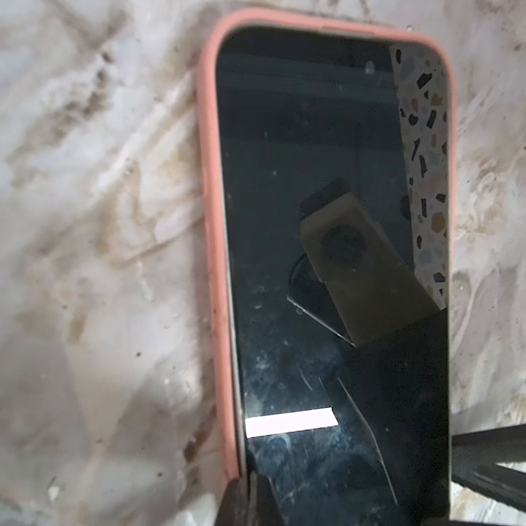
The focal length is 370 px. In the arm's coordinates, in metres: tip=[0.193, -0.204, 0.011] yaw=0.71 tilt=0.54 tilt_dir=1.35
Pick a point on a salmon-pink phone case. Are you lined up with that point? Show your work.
Salmon-pink phone case: at (248, 16)
Where the gripper would land: (227, 474)
Gap right in the image ≈ 0.005 m
Gap up in the image ≈ 0.112 m
Image right, in the arm's axes = (cos(yaw), sin(yaw)) = (cos(0.71), sin(0.71)) = (0.758, 0.652)
Image up, in the arm's axes = (-sin(yaw), cos(yaw)) = (-0.652, 0.758)
Move = gap right × image right + gap up × image up = 0.005 × (0.758, 0.652) + 0.112 × (-0.652, 0.758) = (-0.069, 0.088) m
New position = tip + move = (0.193, -0.204) + (-0.069, 0.088) = (0.124, -0.116) m
Length of the move = √((-0.069)² + 0.088²) = 0.112 m
Lined up (within 0.02 m)? 0.112 ≥ 0.02, so no
